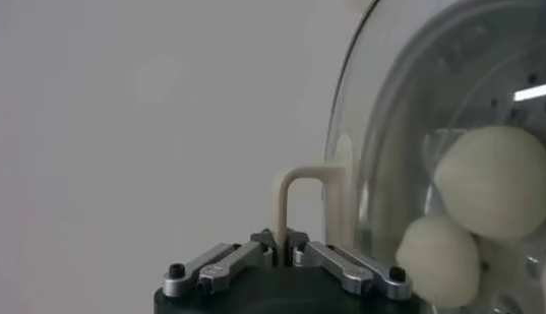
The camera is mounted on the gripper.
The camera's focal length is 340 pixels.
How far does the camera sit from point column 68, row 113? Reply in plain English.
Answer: Around 51 cm.
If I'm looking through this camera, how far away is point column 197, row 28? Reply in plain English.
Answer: I'd say 53 cm.
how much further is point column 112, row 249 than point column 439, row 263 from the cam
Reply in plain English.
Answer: Estimated 27 cm.
